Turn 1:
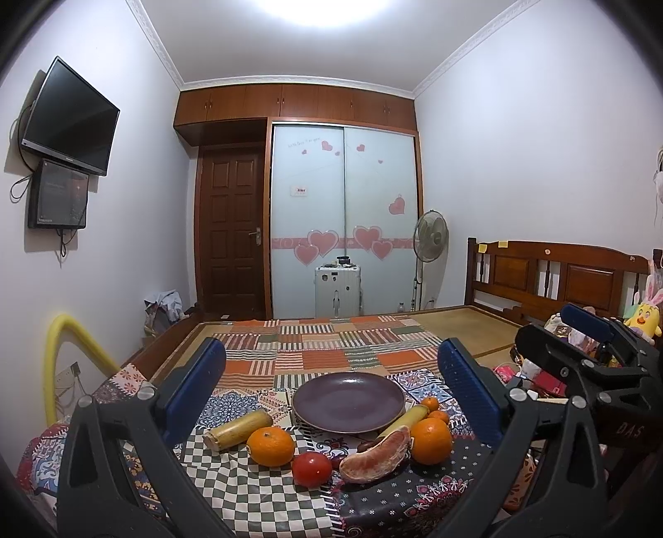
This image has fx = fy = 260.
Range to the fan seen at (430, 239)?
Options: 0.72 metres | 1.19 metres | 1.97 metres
1.97 metres
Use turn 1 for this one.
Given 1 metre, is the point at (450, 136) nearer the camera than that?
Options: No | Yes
No
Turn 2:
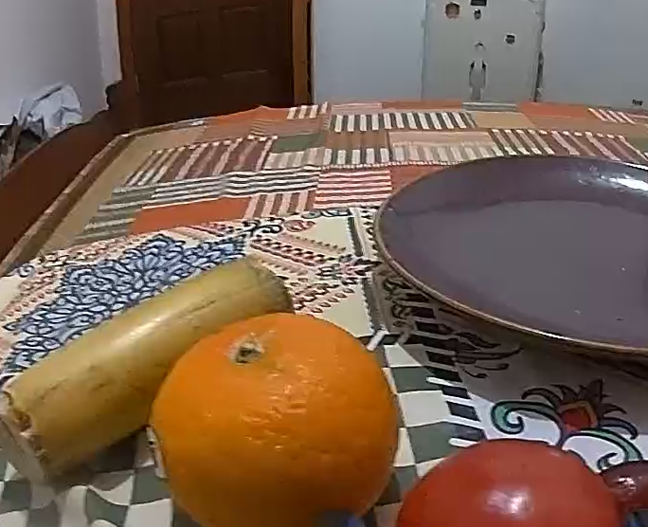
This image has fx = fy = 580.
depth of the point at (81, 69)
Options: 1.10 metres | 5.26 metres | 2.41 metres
2.41 metres
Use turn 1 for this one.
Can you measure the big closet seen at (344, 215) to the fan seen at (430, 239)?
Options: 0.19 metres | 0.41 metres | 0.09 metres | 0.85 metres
0.85 metres
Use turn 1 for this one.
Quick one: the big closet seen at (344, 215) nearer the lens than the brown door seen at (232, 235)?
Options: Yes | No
Yes
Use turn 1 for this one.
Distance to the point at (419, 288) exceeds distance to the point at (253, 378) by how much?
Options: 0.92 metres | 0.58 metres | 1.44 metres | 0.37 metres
1.44 metres
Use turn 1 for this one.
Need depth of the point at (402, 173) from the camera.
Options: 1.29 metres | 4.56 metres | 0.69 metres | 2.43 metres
2.43 metres
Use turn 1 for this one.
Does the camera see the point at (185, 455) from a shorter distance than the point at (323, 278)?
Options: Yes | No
Yes
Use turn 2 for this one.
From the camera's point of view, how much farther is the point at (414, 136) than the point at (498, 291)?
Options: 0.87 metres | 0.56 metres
0.87 metres
